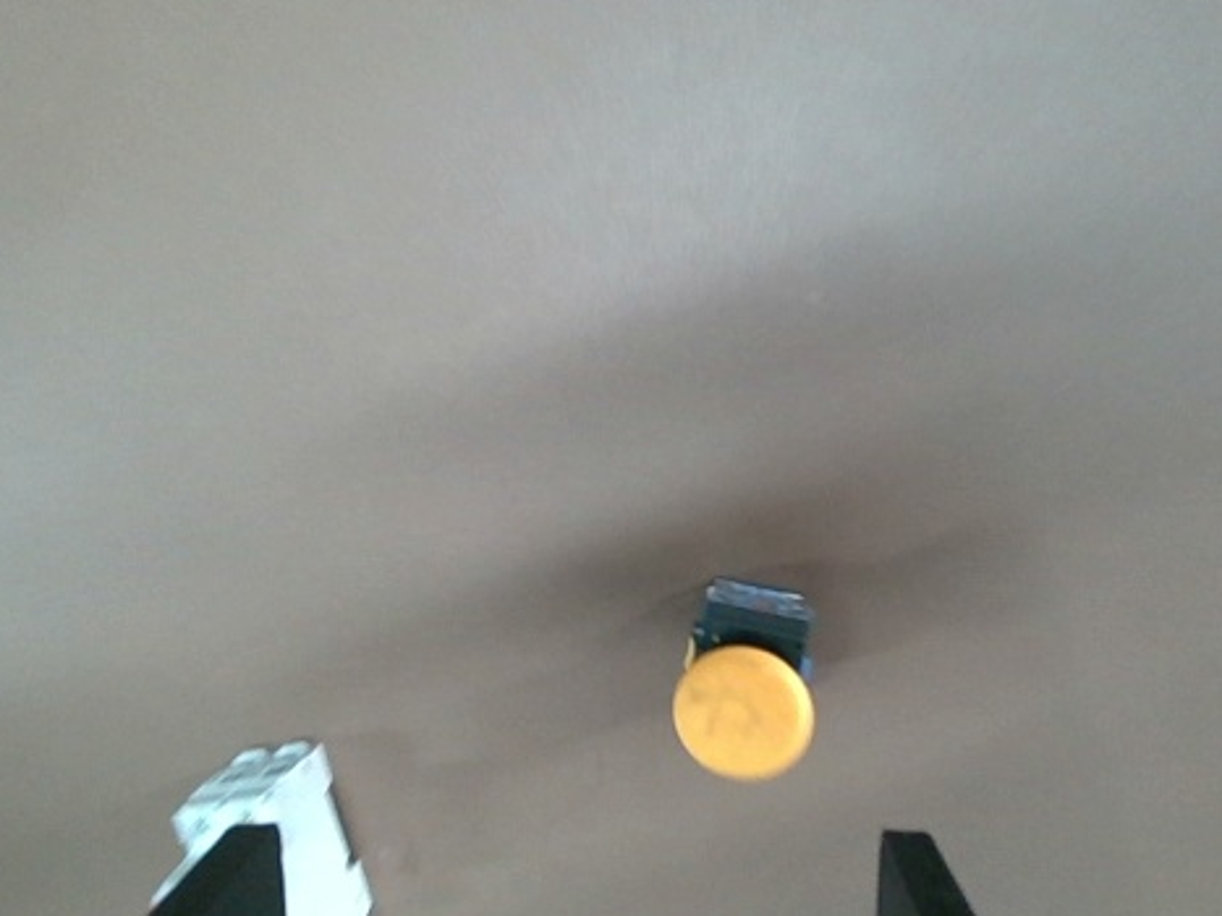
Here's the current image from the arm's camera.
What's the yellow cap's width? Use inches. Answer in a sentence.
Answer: That'd be about 1.5 in.
